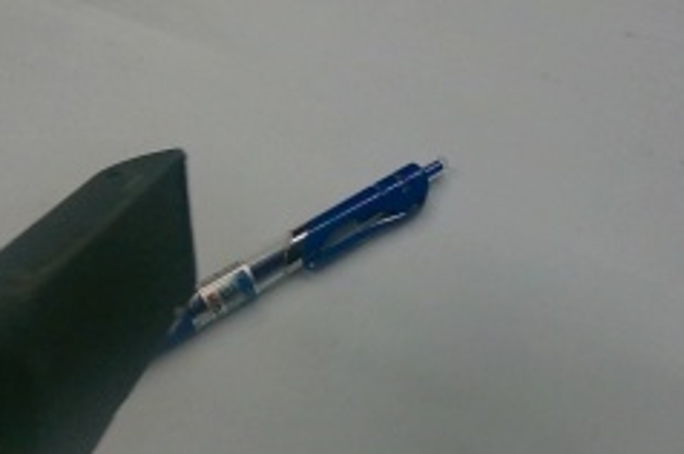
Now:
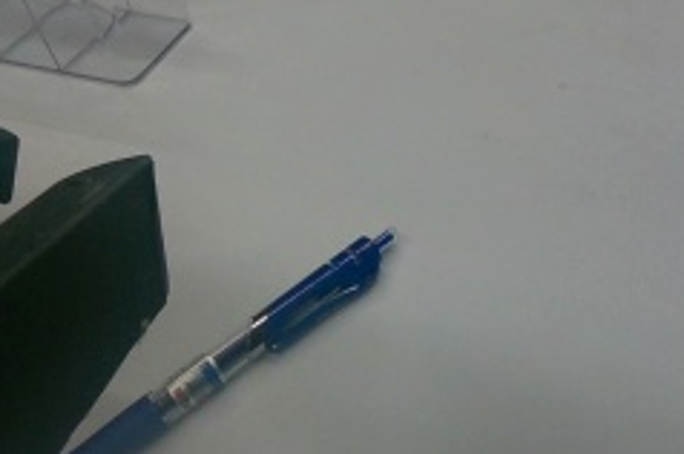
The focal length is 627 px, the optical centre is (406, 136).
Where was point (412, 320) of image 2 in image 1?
[454, 256]
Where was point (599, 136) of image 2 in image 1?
[663, 93]
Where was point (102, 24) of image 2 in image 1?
out of view
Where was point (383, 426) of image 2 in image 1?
[417, 360]
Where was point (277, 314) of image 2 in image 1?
[317, 232]
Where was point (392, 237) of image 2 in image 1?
[441, 167]
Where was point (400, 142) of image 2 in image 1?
[454, 69]
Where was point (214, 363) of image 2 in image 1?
[249, 273]
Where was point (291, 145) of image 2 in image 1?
[339, 56]
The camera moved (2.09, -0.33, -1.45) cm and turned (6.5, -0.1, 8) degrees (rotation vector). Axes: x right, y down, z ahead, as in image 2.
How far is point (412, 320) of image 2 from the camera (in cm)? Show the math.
Match in image 1: (454, 256)
Lens distortion: small
Without the rotation = (454, 256) rotated by (-6.5, 0.1, -8) degrees = (478, 323)
Parallax in x = 478 - 412 = 66 px
Pixels from centre = 478 - 406 = 72 px
Depth = (focal length * move right - pixels from centre * move ahead) / parallax = (627 * 2.09 - 72 * (-1.45)) / 66 = (1310.43 - (-104.4)) / 66 = 1414.83 / 66 = 21.4 cm
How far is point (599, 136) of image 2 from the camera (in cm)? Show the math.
Match in image 1: (663, 93)
Lens distortion: small
Without the rotation = (663, 93) rotated by (-6.5, 0.1, -8) degrees = (660, 129)
Parallax in x = 660 - 599 = 61 px
Pixels from centre = 660 - 406 = 254 px
Depth = (focal length * move right - pixels from centre * move ahead) / parallax = (627 * 2.09 - 254 * (-1.45)) / 61 = (1310.43 - (-368.3)) / 61 = 1678.73 / 61 = 27.5 cm
